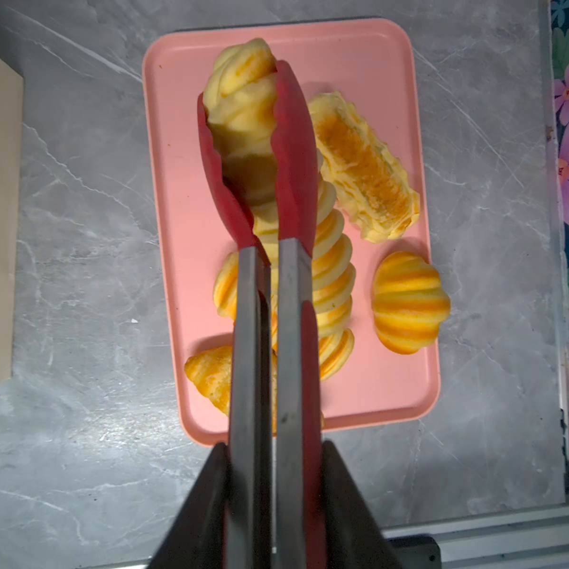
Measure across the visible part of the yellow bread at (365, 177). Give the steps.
Actual span ≈ 14.2 cm
Edges: (314, 97), (402, 234)
Span in the image = √((402 − 314)² + (234 − 97)²) = 163 px
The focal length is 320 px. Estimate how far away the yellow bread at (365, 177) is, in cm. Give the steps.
Distance from the camera = focal length × actual span / span in the image = 320 × 14.2 / 163 = 27.9 cm
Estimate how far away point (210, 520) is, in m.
0.06
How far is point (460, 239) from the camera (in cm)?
34.1
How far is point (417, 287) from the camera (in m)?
0.29
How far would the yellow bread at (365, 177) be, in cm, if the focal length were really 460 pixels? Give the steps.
Distance from the camera = focal length × actual span / span in the image = 460 × 14.2 / 163 = 40.1 cm
